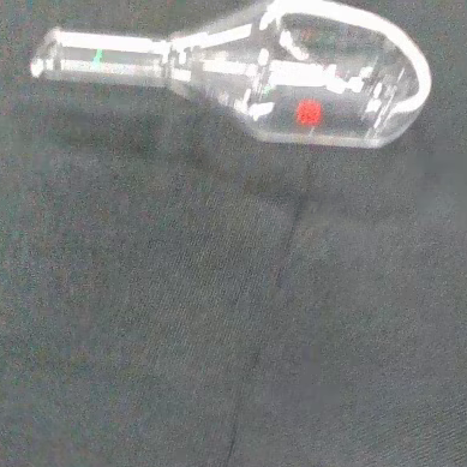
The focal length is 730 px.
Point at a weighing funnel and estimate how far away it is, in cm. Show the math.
Position in the image: (271, 73)
Opposite edges: (32, 54), (431, 80)
Apparent size = sqrt((431 - 32)**2 + (80 - 54)**2) = 400 px
True size ~ 11.4 cm
Distance = focal length * true size / apparent size = 730 * 11.4 / 400 = 20.8 cm
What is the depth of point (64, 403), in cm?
16.5
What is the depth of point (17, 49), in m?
0.214
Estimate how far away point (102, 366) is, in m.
0.171
